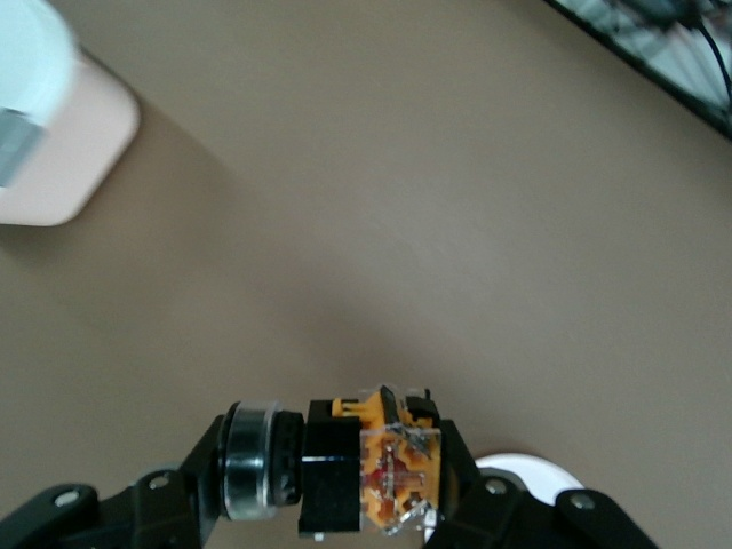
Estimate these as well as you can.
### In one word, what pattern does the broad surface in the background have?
Plain

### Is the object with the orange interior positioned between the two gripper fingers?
Yes, it is positioned between the two fingers.

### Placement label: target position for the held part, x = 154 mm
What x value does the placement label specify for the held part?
154 mm

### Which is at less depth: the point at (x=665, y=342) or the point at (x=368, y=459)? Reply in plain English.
The point at (x=368, y=459).

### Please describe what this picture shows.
A black gripper holds a component with a clear casing and orange interior above a plain beige surface, with a pale rounded object and a dark-edged item partly visible in the upper corners.

